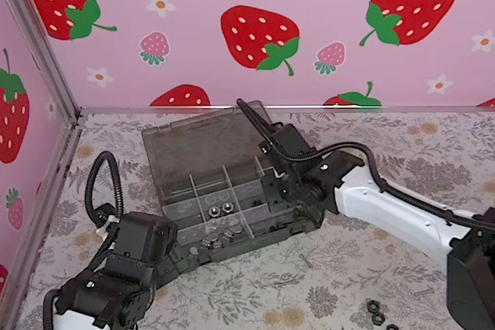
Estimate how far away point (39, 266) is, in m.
0.978
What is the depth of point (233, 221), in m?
1.012
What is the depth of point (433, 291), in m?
0.937
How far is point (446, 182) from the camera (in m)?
1.102
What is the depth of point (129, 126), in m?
1.205
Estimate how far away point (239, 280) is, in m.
0.952
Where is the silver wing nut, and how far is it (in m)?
(212, 244), 0.982 m
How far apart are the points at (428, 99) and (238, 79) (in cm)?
48.0
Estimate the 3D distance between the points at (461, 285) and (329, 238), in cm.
48.0
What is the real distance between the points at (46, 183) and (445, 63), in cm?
97.6
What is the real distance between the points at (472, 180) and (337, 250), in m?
0.358
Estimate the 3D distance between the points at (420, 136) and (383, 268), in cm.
37.1
